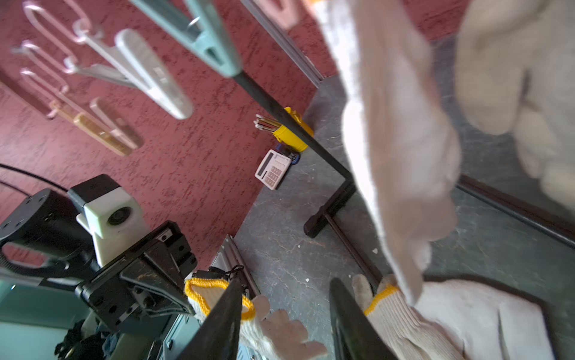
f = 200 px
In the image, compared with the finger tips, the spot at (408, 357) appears lower.
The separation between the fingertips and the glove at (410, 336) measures 230 mm.
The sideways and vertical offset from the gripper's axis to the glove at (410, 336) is 143 mm right and 167 mm down.
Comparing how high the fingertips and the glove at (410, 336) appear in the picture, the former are higher.
